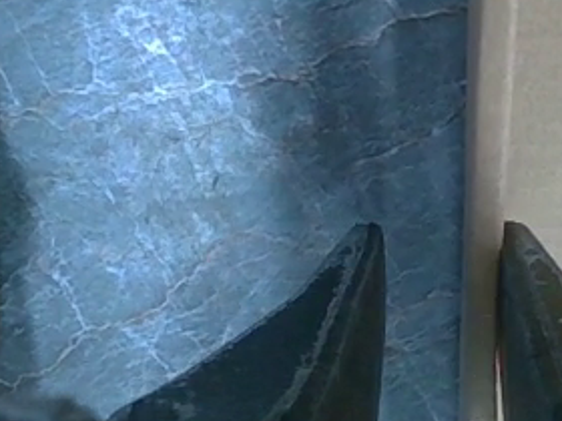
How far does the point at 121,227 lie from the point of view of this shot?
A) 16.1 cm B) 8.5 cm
A
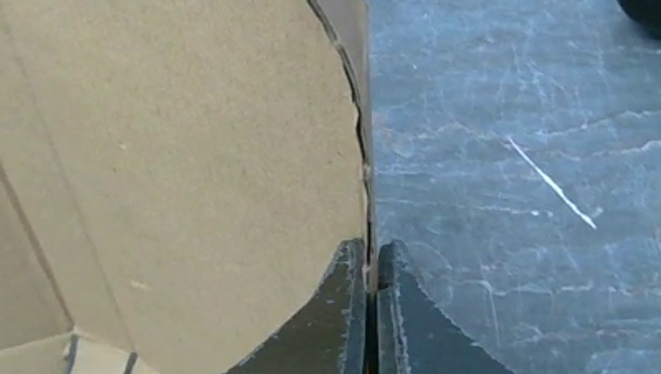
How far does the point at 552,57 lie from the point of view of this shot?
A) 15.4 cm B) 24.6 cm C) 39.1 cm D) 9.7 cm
C
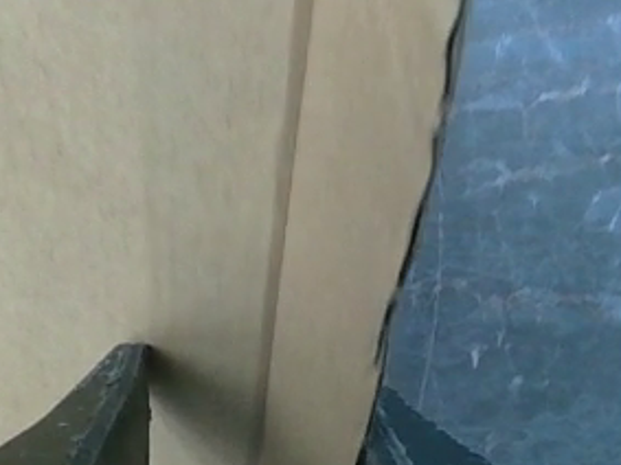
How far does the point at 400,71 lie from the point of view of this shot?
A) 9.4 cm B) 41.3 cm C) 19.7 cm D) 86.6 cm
A
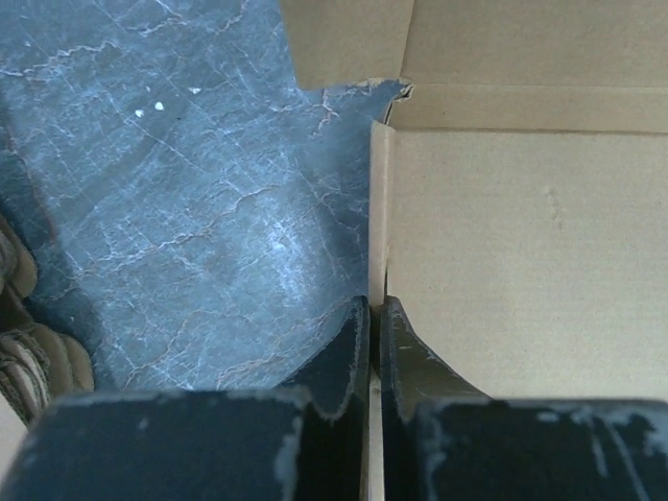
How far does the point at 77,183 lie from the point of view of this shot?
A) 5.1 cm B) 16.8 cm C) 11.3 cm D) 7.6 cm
B
